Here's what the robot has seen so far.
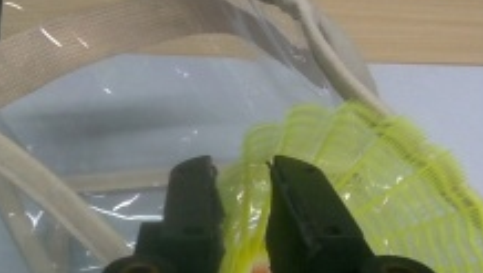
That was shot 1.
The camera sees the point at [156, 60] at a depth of 0.317 m.
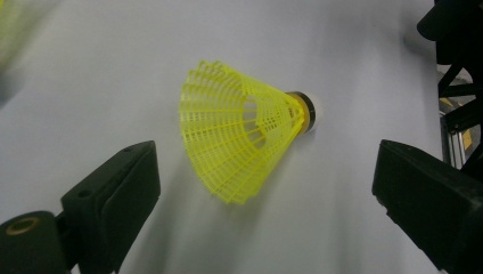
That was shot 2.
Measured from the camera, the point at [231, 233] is 0.125 m away.
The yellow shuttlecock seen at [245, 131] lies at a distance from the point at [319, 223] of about 0.067 m.
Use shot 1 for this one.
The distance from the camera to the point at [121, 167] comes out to 0.280 m.
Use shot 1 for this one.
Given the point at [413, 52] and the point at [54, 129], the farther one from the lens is the point at [413, 52].
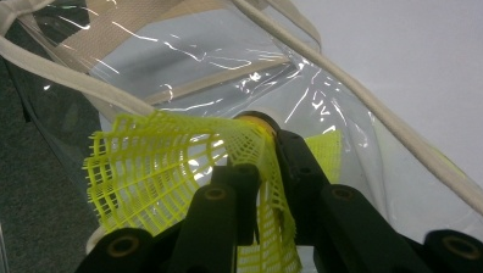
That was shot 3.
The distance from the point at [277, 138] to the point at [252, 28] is 0.221 m.
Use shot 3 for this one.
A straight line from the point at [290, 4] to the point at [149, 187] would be 0.267 m long.
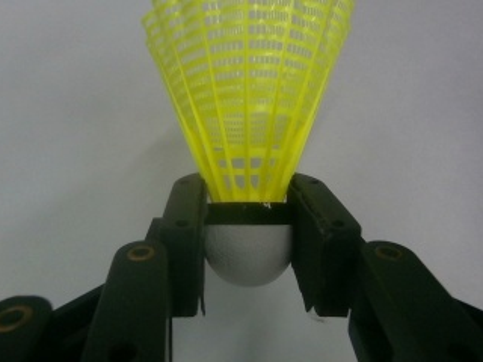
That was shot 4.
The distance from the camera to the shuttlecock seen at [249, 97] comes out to 0.071 m.
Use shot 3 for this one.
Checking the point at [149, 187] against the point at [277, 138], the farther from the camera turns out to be the point at [149, 187].
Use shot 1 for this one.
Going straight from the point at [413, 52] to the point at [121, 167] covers 0.256 m.
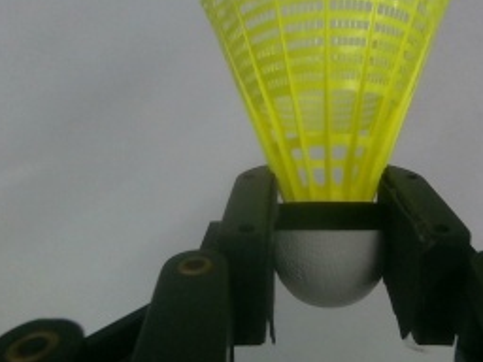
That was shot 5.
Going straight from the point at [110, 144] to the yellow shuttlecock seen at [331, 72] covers 0.179 m.
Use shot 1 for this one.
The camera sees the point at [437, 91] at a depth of 0.363 m.
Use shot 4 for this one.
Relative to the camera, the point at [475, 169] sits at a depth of 0.205 m.
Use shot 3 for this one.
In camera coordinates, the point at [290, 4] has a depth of 0.312 m.
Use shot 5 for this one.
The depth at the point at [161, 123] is 0.234 m.
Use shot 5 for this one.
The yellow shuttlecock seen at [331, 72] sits 0.069 m from the camera.
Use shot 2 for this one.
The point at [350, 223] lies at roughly 0.143 m from the camera.
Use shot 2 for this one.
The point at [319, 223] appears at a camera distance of 0.138 m.
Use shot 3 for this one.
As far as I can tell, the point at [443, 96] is 0.303 m from the camera.
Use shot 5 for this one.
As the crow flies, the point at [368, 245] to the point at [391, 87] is 0.032 m.
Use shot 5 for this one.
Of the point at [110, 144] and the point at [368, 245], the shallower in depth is the point at [368, 245].
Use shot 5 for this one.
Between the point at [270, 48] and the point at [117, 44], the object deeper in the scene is the point at [117, 44].
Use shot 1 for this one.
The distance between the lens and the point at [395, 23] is 0.411 m.
